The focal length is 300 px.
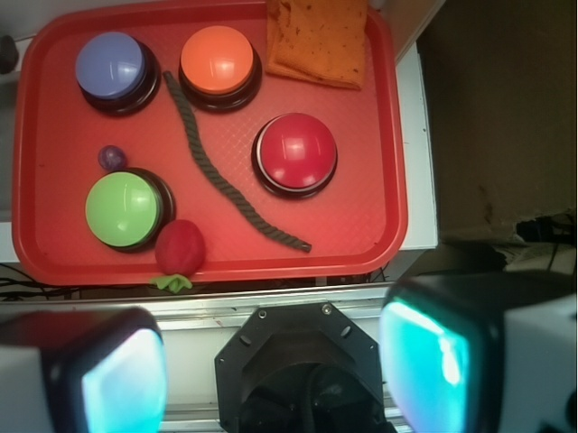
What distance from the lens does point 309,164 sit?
0.921 ft

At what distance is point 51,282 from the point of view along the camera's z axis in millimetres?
285

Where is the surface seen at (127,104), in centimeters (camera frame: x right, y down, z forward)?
(-14.8, -11.8, 29.3)

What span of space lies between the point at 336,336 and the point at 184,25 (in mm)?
352

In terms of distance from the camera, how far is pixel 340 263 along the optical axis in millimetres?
296

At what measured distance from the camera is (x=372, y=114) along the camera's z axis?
31.6 centimetres

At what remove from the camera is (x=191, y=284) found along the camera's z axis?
0.273m

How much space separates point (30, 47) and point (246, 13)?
24.1 cm

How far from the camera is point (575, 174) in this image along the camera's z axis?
9.08 inches

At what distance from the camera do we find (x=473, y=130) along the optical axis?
1.042 ft

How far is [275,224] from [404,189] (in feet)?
0.445

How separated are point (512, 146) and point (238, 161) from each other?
285 millimetres

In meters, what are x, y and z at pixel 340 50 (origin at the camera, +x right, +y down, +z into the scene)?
(0.068, -0.176, 0.301)

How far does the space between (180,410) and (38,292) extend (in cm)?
19.1

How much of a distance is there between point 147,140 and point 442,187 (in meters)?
0.326

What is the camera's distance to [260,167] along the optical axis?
0.289 m

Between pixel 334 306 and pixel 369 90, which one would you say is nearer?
pixel 334 306

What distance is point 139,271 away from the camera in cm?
28.9

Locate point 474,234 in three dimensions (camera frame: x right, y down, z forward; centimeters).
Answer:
(23.8, 1.6, 34.4)
